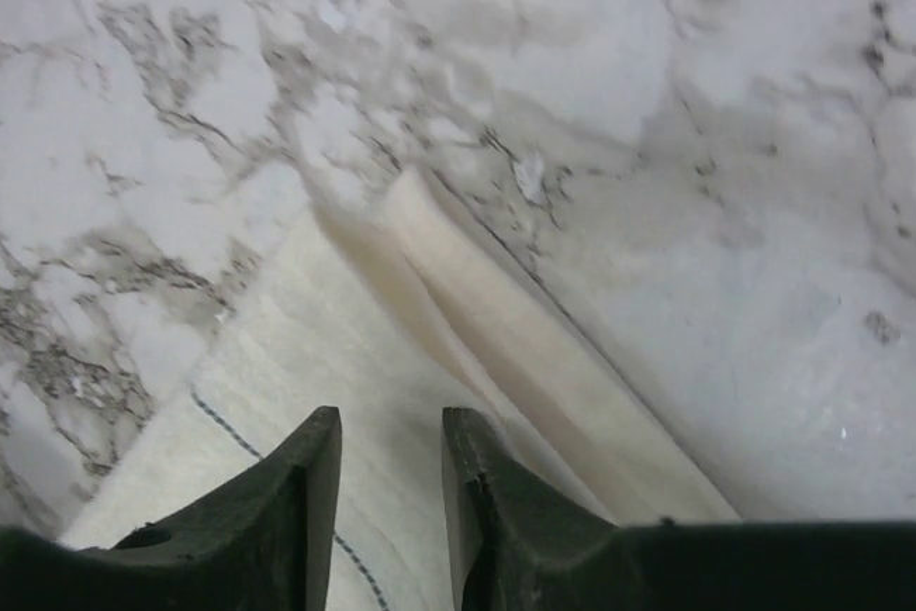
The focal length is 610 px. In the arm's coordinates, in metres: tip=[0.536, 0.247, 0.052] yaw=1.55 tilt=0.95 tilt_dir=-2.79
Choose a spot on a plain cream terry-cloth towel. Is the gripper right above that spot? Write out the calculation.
Plain cream terry-cloth towel: at (389, 330)
Going straight down, the gripper lands at: (415, 411)
Error right in the image ≈ -0.006 m
Error up in the image ≈ 0.021 m
Image right, in the arm's axes = (cos(yaw), sin(yaw)) = (cos(1.55), sin(1.55)) = (0.021, 1.000)
Image up, in the arm's axes = (-sin(yaw), cos(yaw)) = (-1.000, 0.021)
Move = error right × image right + error up × image up = -0.006 × (0.021, 1.000) + 0.021 × (-1.000, 0.021) = (-0.021, -0.006) m
Goal = tip + move = (0.536, 0.247) + (-0.021, -0.006) = (0.515, 0.241) m
Distance to move = √((-0.021)² + (-0.006)²) = 0.022 m
Lined up (within 0.02 m)? 0.022 ≥ 0.02, so no
